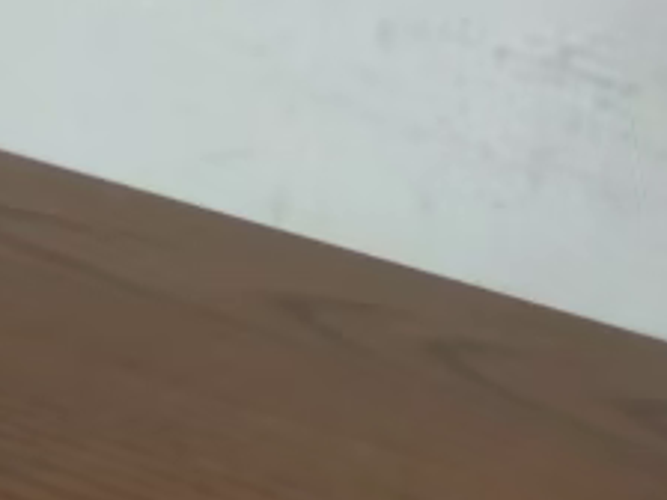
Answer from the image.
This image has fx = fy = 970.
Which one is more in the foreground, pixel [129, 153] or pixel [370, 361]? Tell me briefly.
The nearer one is pixel [370, 361].
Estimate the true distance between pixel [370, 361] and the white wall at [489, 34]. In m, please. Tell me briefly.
I'd say 0.200 m.
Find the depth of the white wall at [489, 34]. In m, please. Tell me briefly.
It's about 0.567 m away.
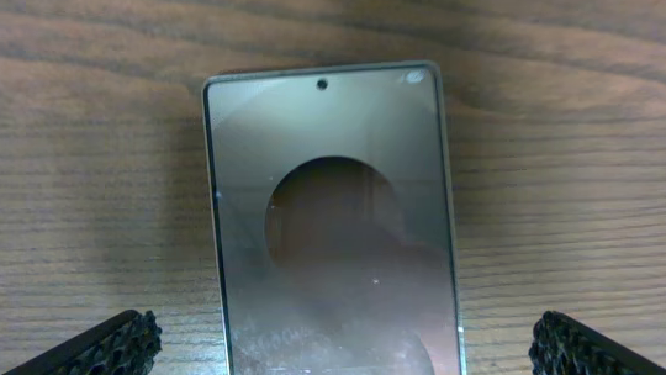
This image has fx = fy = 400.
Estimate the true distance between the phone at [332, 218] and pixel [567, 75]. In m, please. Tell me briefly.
I'd say 0.101 m.
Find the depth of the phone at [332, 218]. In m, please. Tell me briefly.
It's about 0.131 m away.
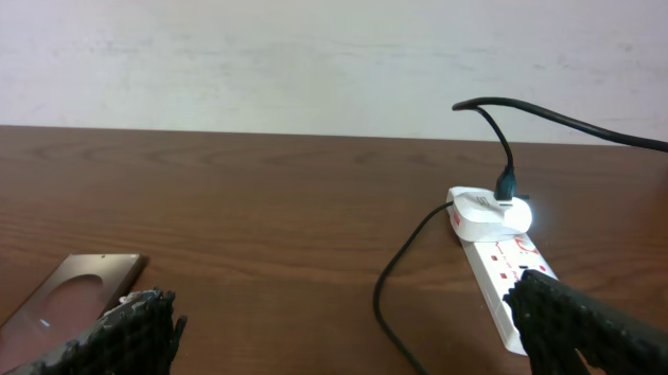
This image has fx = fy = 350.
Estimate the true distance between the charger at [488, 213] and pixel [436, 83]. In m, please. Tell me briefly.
I'd say 0.289 m.
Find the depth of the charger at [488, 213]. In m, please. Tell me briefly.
It's about 0.337 m away.
